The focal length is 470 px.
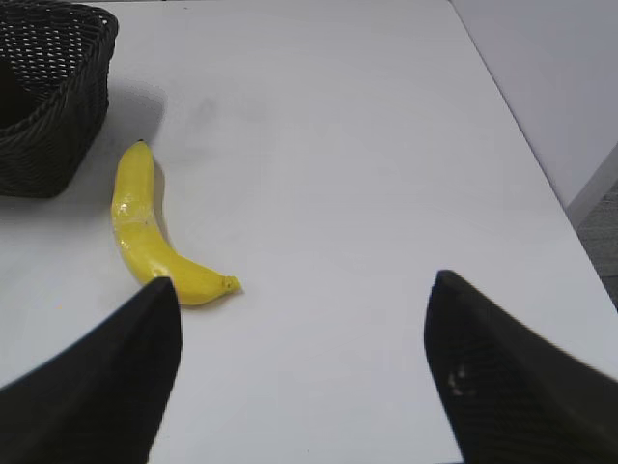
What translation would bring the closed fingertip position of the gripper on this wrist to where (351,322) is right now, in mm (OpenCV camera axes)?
(33, 59, 250)

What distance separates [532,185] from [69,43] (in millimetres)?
477

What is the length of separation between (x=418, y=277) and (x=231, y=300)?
0.512 feet

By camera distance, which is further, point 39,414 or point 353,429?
point 353,429

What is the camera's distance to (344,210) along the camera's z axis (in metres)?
0.44

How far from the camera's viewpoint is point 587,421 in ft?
0.21

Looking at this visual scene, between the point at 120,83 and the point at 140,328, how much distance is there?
51.2 cm

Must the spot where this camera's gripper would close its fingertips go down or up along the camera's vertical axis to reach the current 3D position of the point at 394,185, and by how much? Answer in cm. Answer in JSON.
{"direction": "up", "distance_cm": 5.4}

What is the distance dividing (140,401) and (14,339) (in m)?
0.33

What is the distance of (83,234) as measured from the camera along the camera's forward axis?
0.41 meters

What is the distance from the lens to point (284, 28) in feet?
2.04

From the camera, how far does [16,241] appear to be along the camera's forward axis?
0.41m

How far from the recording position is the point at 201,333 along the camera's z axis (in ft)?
1.19

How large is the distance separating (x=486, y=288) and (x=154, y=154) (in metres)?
0.34

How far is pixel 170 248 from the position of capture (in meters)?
0.38

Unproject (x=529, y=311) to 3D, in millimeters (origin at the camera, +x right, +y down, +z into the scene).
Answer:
(175, 78, 383)

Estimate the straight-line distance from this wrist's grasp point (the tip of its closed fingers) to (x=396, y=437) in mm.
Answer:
243

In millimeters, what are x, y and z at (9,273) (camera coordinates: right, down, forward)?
(-245, 48, 388)

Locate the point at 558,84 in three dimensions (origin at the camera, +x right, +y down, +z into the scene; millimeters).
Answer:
(238, -125, 459)

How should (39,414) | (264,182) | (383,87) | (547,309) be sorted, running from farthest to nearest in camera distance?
(383,87) → (264,182) → (547,309) → (39,414)

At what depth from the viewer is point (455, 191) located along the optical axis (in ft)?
1.50

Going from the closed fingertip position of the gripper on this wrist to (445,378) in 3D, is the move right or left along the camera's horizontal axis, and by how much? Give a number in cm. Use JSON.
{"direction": "right", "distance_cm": 3.2}

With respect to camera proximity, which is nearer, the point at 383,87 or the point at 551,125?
the point at 551,125

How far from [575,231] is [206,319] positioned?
35.8 centimetres

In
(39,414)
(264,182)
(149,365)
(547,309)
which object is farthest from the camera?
(264,182)

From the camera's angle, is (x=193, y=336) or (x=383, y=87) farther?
(x=383, y=87)

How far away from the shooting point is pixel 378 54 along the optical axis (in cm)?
59.2
